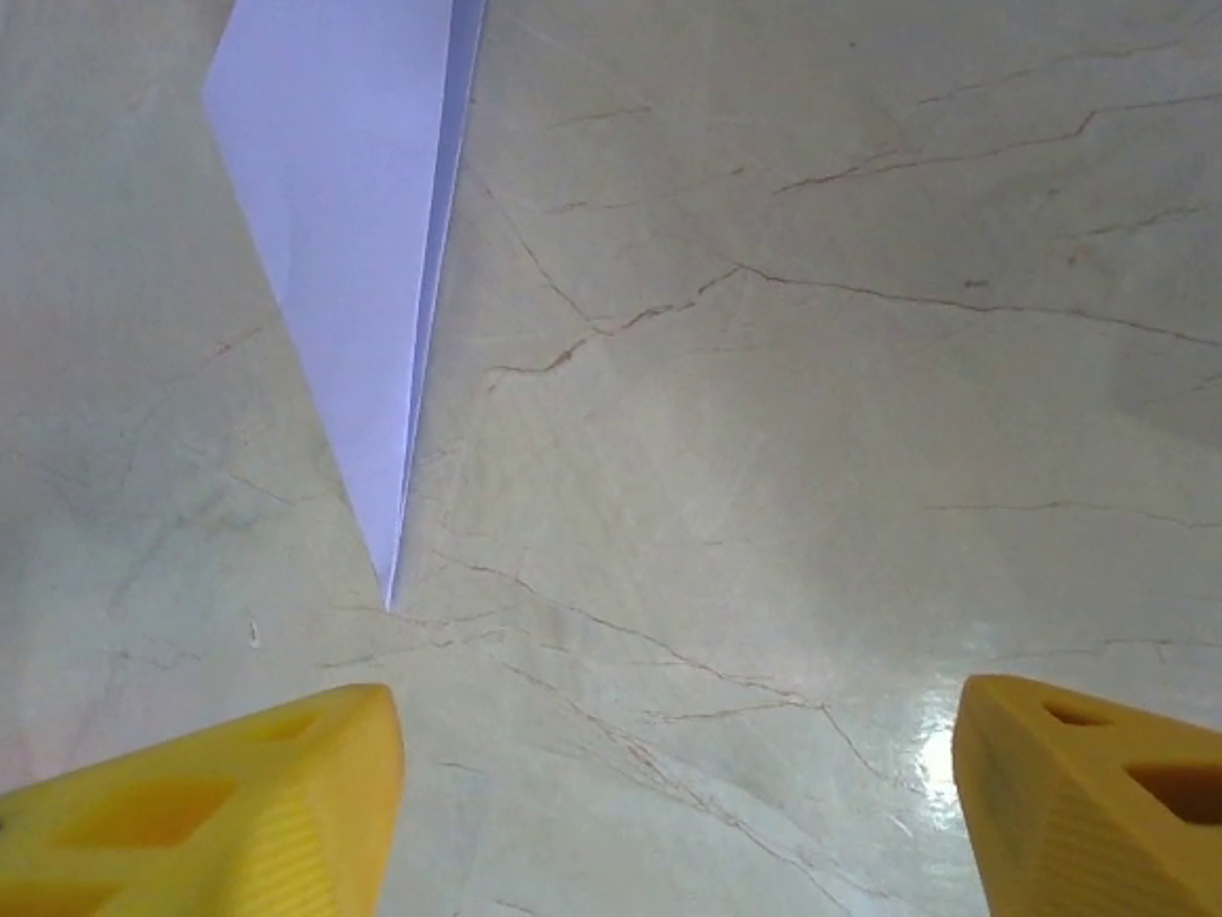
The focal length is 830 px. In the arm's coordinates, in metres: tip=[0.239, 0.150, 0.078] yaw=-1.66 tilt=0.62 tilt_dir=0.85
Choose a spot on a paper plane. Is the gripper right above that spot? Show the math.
Paper plane: at (356, 181)
Going straight down, the gripper lands at: (860, 566)
Error right in the picture ≈ -0.127 m
Error up in the picture ≈ 0.082 m
Picture right, in the arm's axes = (cos(yaw), sin(yaw)) = (cos(-1.66), sin(-1.66)) = (-0.089, -0.996)
Picture up, in the arm's axes = (-sin(yaw), cos(yaw)) = (0.996, -0.089)
Move = error right * picture right + error up * picture up = -0.127 * (-0.089, -0.996) + 0.082 * (0.996, -0.089) = (0.093, 0.119) m
New position = tip + move = (0.239, 0.150) + (0.093, 0.119) = (0.332, 0.269) m
Distance to move = sqrt(0.093^2 + 0.119^2) = 0.151 m
Lined up (within 0.02 m)? 0.151 >= 0.02, so no
